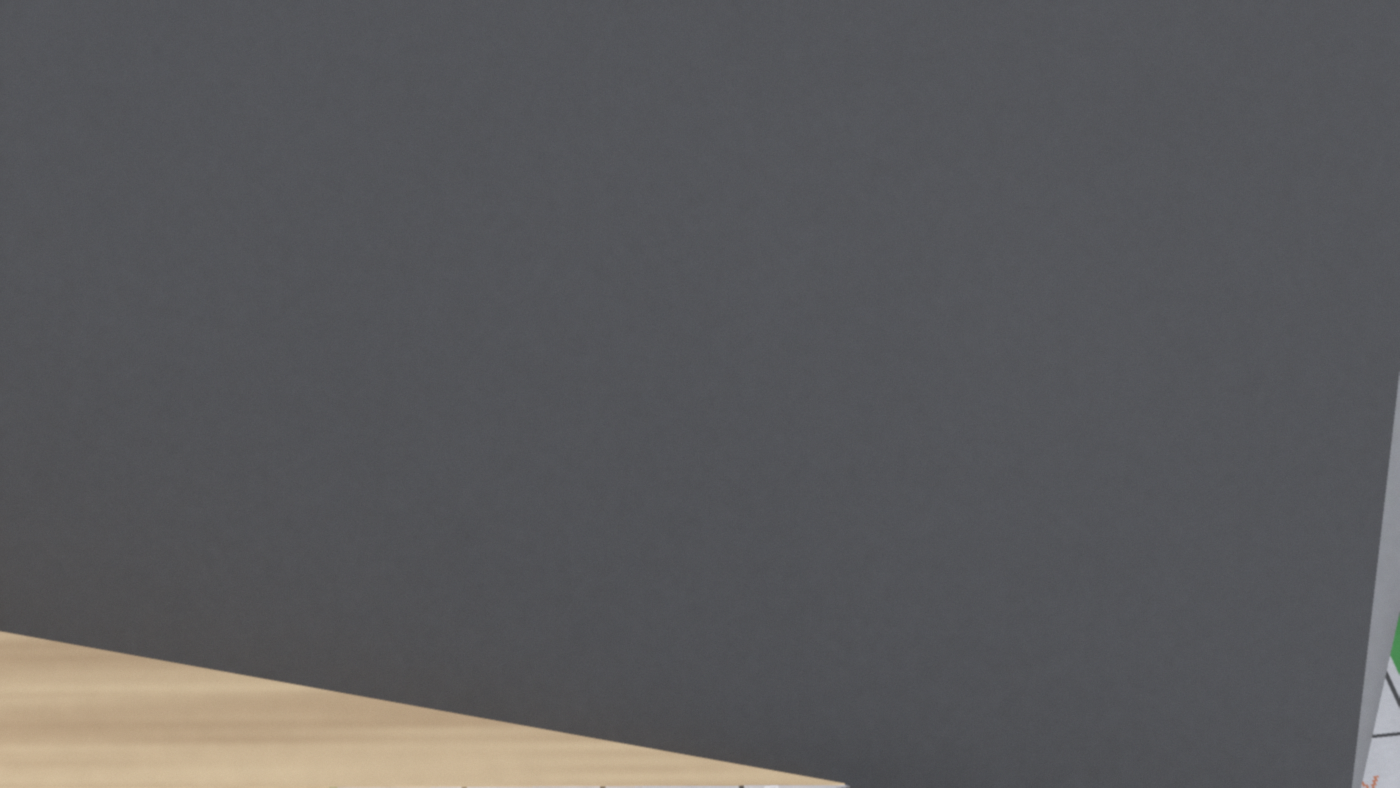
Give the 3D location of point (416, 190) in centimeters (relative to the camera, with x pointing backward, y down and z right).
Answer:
(-45.9, -2.6, -3.6)

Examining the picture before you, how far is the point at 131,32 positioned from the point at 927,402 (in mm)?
110

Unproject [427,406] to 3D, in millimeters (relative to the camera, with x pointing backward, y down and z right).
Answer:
(-478, 2, -36)

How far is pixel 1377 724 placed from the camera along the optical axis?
0.503 metres

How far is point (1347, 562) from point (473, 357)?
114mm

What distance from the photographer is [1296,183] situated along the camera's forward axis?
42.3 centimetres

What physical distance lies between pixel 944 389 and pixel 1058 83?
47 millimetres

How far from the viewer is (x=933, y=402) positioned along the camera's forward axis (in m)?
0.455

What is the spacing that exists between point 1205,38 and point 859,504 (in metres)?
0.084

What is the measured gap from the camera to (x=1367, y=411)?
17.21 inches

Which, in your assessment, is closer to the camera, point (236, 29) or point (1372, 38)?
point (1372, 38)

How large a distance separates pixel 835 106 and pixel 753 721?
0.098 metres

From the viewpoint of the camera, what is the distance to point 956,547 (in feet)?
1.529

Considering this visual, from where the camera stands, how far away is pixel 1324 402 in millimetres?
438

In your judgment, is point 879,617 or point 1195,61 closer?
point 1195,61

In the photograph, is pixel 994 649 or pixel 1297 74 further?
pixel 994 649

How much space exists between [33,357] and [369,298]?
5.3cm

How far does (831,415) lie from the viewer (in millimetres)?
460

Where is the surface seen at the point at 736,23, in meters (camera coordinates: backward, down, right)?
(-0.432, -0.044, 0.004)

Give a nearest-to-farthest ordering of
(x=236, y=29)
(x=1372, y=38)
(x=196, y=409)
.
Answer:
(x=1372, y=38) < (x=236, y=29) < (x=196, y=409)

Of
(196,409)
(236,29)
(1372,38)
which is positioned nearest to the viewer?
(1372,38)

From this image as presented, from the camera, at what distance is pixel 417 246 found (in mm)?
464

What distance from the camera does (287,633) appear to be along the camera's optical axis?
0.508 meters
